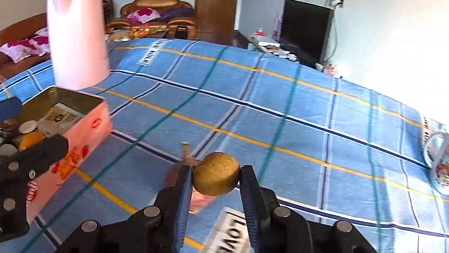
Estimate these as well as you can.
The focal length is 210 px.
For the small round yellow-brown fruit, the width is 2.4 centimeters.
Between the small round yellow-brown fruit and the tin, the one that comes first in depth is the small round yellow-brown fruit.
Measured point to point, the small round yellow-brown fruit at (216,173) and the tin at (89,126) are 19.4 centimeters apart.
